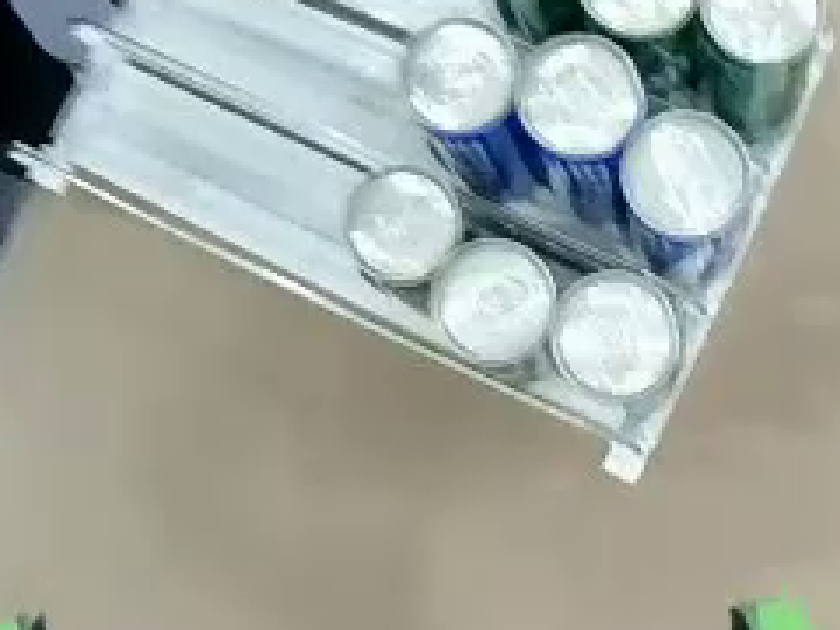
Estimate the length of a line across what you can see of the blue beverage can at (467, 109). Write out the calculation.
Physical span: about 4.1 cm
Edges: (413, 115), (511, 105)
Apparent span = sqrt((511 - 413)^2 + (115 - 105)^2) = 99 px
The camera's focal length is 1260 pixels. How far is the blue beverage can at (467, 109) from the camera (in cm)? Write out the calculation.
Depth = focal length * physical span / apparent span = 1260 * 4.1 / 99 = 52.2 cm
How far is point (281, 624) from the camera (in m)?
0.637
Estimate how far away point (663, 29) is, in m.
0.509
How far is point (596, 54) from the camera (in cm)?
51.1
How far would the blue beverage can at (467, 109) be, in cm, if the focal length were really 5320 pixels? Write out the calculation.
Depth = focal length * physical span / apparent span = 5320 * 4.1 / 99 = 220.3 cm
